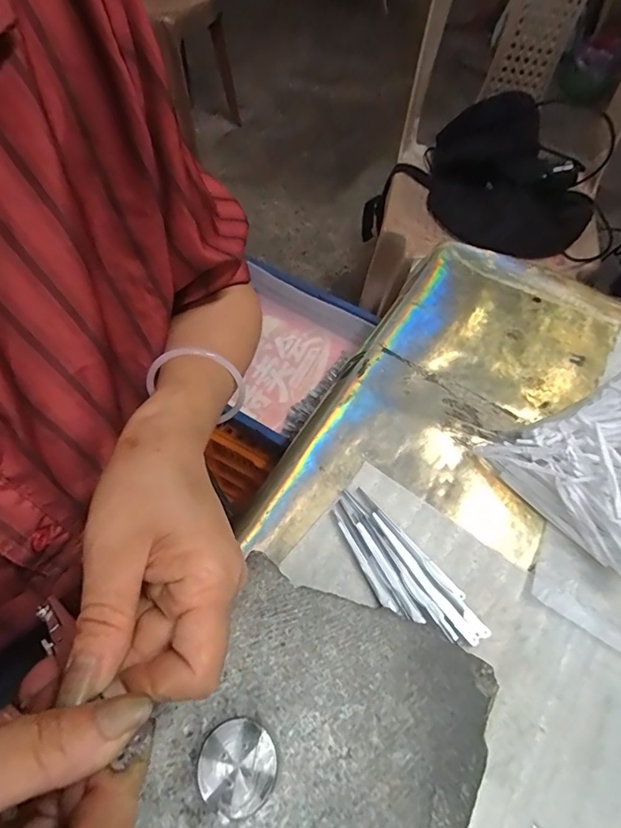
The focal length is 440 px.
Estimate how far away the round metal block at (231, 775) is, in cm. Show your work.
Edge pixels: (236, 717), (236, 820)
Physical span: about 4.6 cm
Apparent span = 820 - 717 = 103 px
Distance = focal length * physical span / apparent span = 440 * 4.6 / 103 = 19.7 cm
